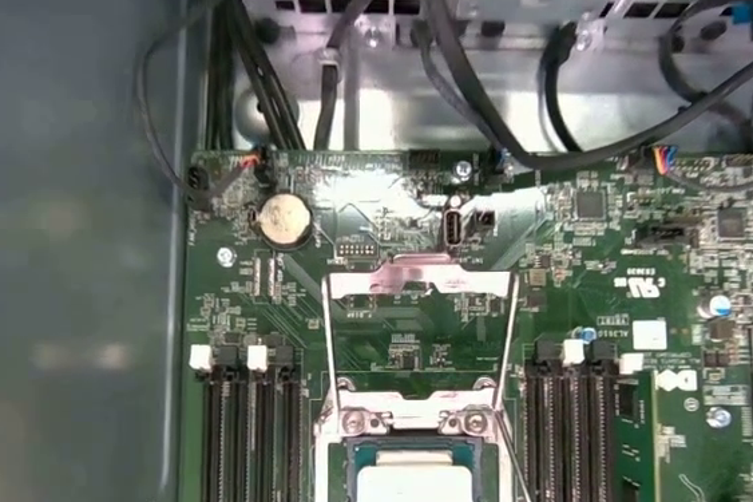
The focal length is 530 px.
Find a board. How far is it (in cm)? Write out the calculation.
Location: (622, 257)
Endpoints: (184, 386), (751, 392)
Size in pixels = √((751 - 184)² + (392 - 386)²) = 567 px
Real size ≈ 22.4 cm
Depth = focal length × real size / size in pixels = 530 × 22.4 / 567 = 20.9 cm
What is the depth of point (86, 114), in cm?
14.6
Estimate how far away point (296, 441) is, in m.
0.203
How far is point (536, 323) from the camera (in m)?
0.210
